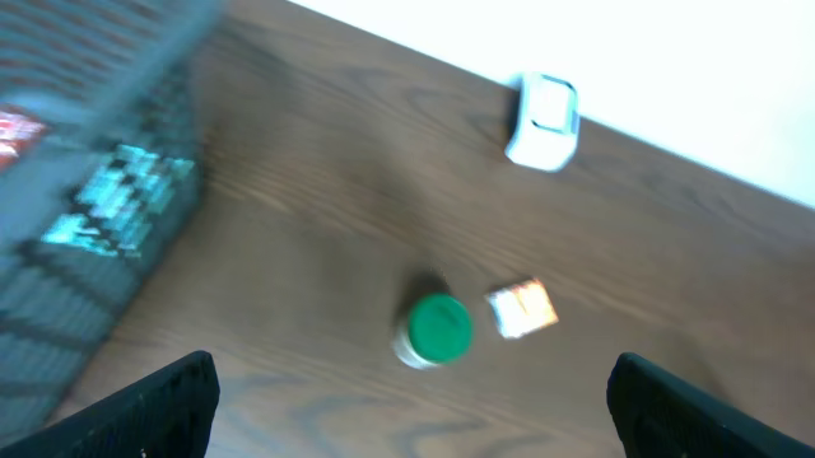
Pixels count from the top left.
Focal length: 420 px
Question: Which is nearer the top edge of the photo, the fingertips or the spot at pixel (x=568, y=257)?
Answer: the spot at pixel (x=568, y=257)

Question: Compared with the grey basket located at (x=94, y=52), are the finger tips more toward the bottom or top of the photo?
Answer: bottom

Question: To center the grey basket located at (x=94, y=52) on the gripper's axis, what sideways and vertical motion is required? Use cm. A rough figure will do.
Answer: 28 left / 5 up

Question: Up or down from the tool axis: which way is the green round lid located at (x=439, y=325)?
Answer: down

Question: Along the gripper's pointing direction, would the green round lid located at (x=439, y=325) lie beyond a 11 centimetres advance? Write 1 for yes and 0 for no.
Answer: 1

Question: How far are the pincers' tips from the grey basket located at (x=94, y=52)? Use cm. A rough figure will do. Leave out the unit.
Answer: 44

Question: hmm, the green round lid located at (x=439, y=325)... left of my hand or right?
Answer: right

